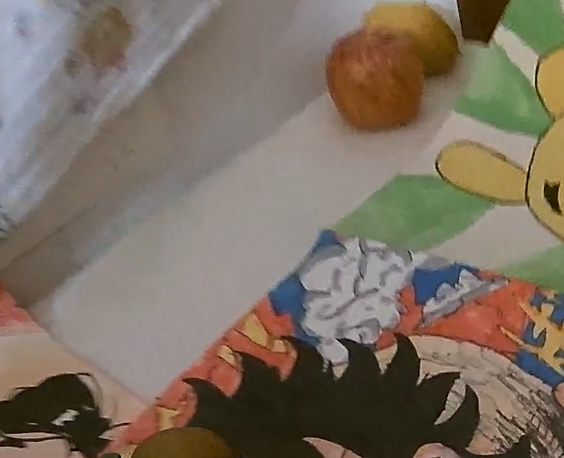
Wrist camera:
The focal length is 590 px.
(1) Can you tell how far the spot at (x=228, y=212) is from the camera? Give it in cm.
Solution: 34.5
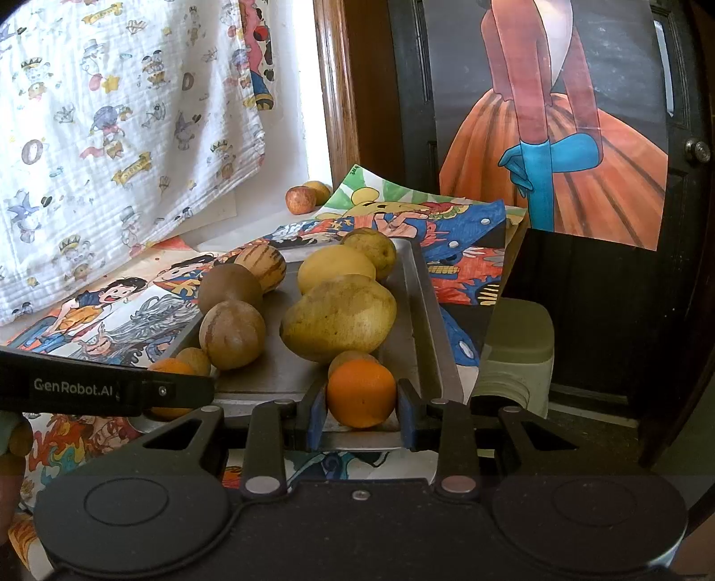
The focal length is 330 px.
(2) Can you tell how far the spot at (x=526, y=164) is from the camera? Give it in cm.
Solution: 67.1
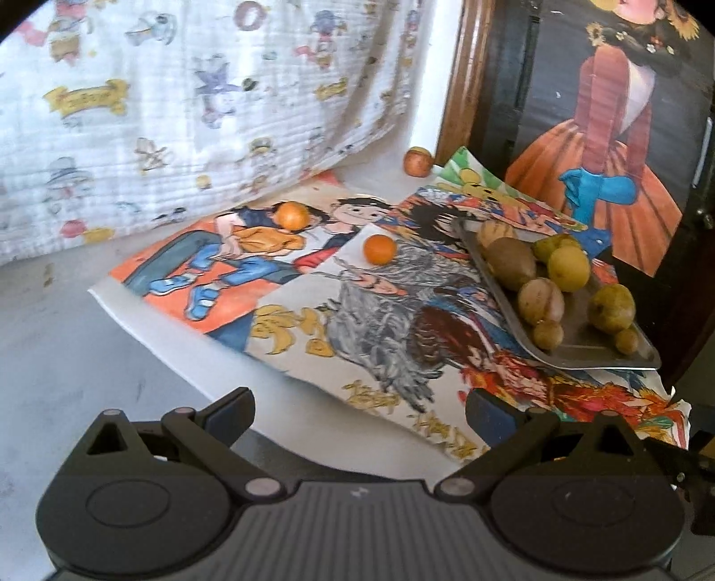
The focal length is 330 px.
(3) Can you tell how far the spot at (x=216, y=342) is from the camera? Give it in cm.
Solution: 20.6
